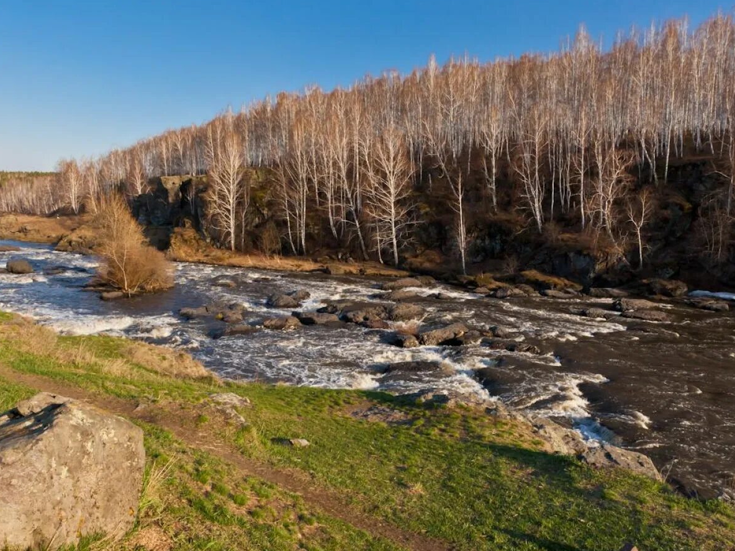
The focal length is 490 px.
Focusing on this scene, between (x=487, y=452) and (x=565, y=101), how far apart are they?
65.9 meters

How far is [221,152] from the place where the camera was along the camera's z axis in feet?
219

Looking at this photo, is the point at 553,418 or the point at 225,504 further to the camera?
the point at 553,418

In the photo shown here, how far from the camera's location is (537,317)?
114 feet

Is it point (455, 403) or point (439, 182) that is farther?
point (439, 182)

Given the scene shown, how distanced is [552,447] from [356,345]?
533 inches

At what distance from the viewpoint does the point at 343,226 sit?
6756cm

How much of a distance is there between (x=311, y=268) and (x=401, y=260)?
10.8 metres

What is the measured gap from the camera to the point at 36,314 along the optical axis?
104 ft

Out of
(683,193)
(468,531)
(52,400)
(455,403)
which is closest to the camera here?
(52,400)

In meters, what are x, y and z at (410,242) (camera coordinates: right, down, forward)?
(5.18, -3.95, 60.76)

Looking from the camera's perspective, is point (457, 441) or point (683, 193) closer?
point (457, 441)

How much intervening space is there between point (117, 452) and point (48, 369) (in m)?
10.4

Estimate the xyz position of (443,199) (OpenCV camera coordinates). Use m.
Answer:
(9.92, -10.00, 65.64)

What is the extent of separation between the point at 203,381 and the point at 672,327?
2948 cm

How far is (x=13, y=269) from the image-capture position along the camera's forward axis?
1904 inches

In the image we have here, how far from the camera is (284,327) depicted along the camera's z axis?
30193 millimetres

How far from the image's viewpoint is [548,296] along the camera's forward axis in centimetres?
4280

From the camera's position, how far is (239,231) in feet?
228

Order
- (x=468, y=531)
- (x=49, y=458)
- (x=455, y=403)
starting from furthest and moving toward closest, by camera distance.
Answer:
(x=455, y=403)
(x=468, y=531)
(x=49, y=458)

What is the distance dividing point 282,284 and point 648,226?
37.7 metres

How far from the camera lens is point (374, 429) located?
15260 mm

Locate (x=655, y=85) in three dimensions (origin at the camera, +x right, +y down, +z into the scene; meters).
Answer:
(36.15, -23.87, 63.66)
